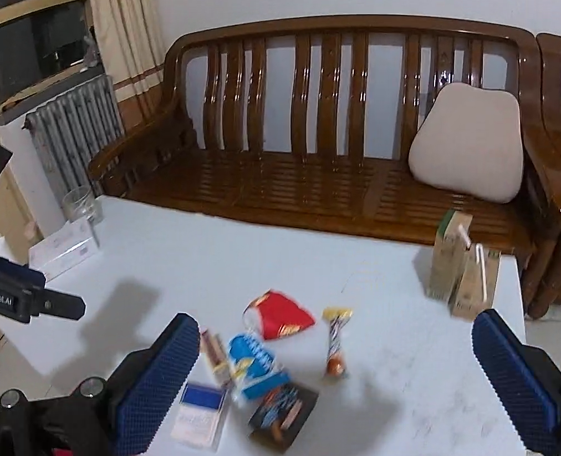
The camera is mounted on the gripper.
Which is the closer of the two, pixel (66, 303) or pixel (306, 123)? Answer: pixel (66, 303)
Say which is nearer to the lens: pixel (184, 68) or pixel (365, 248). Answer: pixel (365, 248)
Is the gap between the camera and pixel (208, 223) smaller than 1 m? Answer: yes
